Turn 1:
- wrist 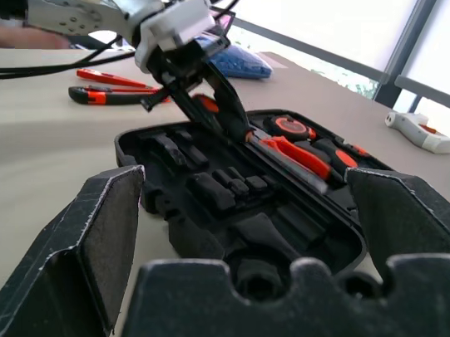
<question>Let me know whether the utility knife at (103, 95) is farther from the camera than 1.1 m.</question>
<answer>No.</answer>
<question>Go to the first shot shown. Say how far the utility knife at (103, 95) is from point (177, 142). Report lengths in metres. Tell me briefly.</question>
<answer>Somewhere around 0.155 m.</answer>
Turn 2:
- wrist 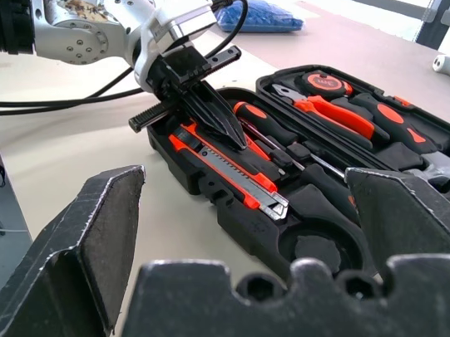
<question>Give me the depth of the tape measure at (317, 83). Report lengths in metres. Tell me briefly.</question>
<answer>0.409 m from the camera.</answer>
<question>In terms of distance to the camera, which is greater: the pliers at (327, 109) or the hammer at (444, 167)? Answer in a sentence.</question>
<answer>I'd go with the pliers.</answer>
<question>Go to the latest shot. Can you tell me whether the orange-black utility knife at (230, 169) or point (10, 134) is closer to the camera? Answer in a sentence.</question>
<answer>The orange-black utility knife at (230, 169) is closer.</answer>
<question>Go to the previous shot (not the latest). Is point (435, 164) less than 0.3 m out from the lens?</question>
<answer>No.</answer>
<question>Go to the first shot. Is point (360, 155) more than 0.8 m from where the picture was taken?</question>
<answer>No.</answer>
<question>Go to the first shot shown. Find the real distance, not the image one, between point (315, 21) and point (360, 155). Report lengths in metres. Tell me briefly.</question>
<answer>Around 0.701 m.</answer>
